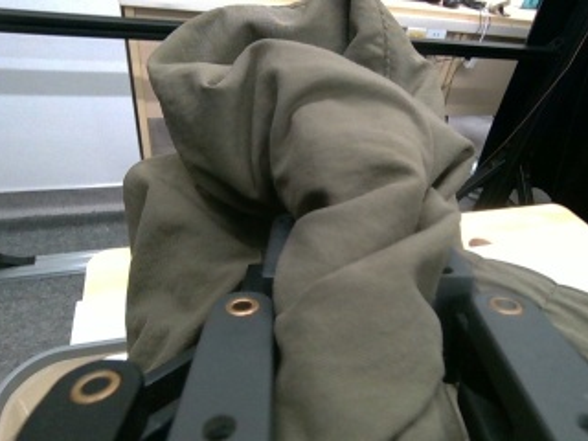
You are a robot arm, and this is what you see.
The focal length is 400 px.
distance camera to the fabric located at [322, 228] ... 8 cm
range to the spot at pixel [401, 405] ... 6 cm
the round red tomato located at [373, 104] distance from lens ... not in view
